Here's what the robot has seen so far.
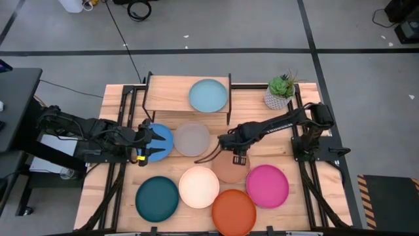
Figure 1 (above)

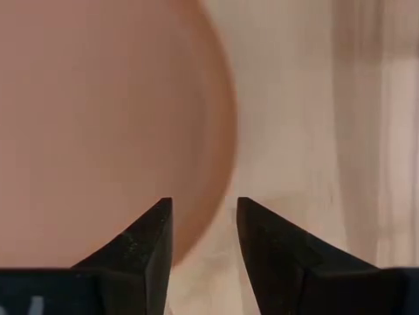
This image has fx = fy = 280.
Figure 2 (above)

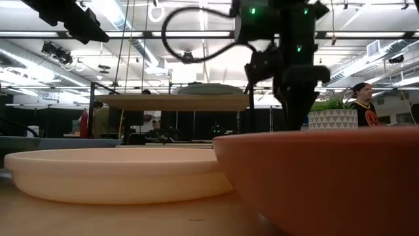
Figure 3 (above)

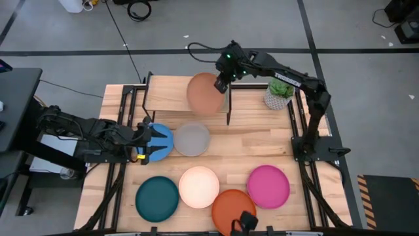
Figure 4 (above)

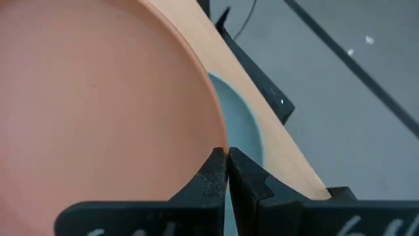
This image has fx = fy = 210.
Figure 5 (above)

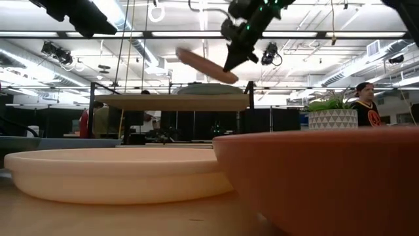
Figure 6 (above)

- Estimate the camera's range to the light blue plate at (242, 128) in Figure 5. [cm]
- 22.3 cm
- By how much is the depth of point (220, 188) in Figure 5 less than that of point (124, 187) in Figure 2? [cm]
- 9.0 cm
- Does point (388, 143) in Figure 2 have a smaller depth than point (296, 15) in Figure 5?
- yes
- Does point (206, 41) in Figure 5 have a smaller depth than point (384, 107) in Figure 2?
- no
